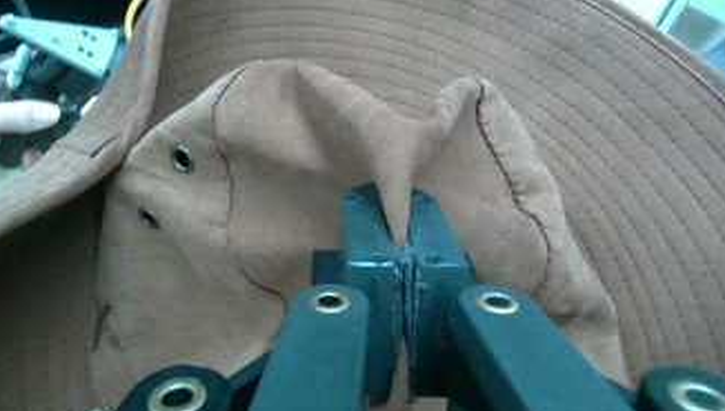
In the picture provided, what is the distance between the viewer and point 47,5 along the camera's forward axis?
1.211 meters

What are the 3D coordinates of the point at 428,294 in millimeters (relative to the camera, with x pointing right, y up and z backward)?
(11, -15, -83)

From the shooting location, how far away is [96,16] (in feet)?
4.326

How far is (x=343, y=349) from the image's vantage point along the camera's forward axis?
0.062 metres

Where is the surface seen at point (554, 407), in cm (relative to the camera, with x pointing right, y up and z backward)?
(2.1, -2.2, -5.3)

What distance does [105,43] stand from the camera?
399mm

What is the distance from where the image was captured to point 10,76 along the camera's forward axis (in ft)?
1.199

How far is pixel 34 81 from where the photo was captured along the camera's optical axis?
37.1 cm

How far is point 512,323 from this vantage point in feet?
0.223

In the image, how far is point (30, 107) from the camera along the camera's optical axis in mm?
369

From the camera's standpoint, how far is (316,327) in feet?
0.217
